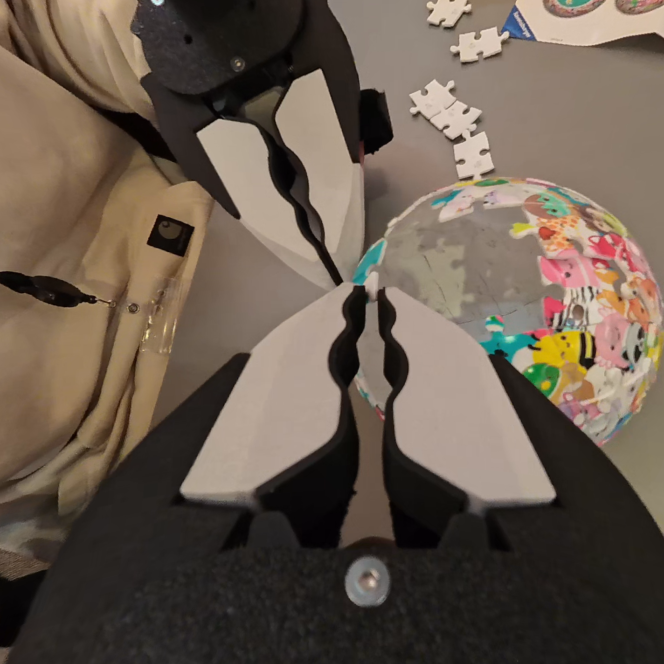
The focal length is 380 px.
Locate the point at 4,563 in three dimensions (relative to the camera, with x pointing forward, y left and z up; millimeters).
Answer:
(539, 409, -292)

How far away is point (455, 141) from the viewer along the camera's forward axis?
26.5cm

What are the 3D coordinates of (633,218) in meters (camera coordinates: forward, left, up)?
(0.207, -0.185, 0.070)

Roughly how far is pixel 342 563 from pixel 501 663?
0.021m

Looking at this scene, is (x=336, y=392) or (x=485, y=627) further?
(x=336, y=392)

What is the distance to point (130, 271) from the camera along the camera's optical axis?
0.395 m

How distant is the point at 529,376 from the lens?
0.107 metres

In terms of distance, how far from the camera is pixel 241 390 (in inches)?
3.40

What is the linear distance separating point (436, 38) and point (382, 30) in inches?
2.05

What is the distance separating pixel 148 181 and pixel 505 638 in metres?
0.466

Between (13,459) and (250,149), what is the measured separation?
0.334 metres

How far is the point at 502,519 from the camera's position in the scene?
0.192 feet

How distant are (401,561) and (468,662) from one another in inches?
0.49

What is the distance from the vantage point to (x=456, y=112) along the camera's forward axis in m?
0.266

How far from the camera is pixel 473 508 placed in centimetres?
6.1

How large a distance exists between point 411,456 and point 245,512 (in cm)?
2.9

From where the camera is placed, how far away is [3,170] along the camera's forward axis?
32.2 centimetres

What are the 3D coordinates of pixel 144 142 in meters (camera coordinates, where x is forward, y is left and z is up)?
(0.456, 0.212, 0.221)

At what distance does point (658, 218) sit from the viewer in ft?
0.660
